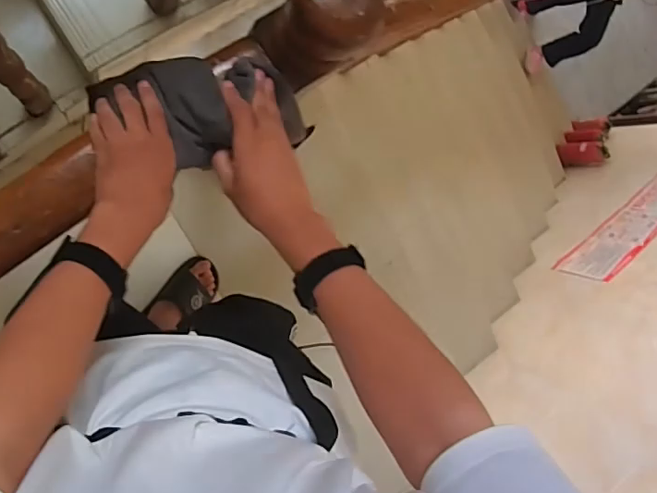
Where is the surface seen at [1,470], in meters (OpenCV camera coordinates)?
(-0.181, 0.127, 0.264)

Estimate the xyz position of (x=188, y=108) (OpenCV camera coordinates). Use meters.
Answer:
(-0.129, -0.133, 0.520)

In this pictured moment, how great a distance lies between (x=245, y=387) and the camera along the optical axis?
0.478 meters

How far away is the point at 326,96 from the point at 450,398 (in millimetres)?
1354

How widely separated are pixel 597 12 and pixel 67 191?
3.039 metres

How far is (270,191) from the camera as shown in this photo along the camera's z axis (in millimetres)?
524

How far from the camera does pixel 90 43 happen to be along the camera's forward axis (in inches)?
34.93

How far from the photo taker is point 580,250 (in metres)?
2.253

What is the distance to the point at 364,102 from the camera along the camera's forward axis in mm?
1759

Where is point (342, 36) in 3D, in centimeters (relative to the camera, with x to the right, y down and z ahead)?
(2.0, -18.6, 48.4)

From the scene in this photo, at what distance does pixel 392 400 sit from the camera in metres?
0.413

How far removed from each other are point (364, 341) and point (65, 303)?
23.2 cm

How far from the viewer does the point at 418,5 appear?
868 mm

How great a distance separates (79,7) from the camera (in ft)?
2.938

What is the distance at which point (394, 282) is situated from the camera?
65.34 inches
